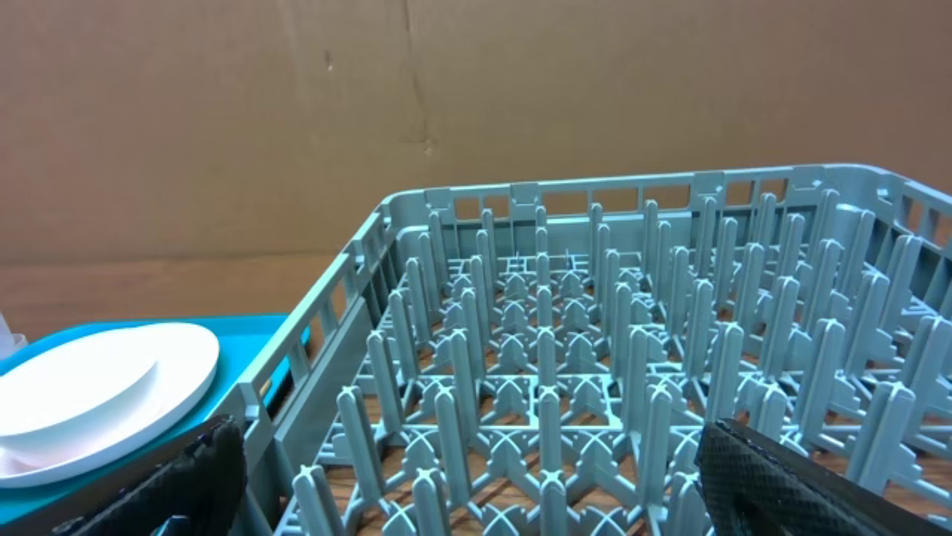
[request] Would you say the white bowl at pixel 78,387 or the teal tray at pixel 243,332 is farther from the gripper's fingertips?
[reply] The teal tray.
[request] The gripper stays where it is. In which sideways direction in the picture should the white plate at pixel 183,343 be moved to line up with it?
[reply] Right.
